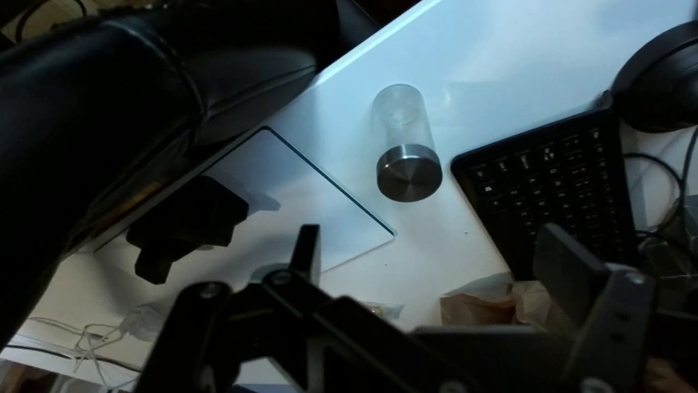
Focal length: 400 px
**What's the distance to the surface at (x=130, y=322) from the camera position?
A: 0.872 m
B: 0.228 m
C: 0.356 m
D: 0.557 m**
D

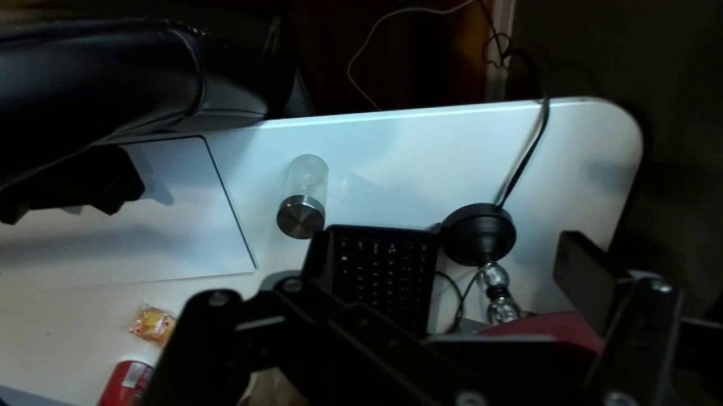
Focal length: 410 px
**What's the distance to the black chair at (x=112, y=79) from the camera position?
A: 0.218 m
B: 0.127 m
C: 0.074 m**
A

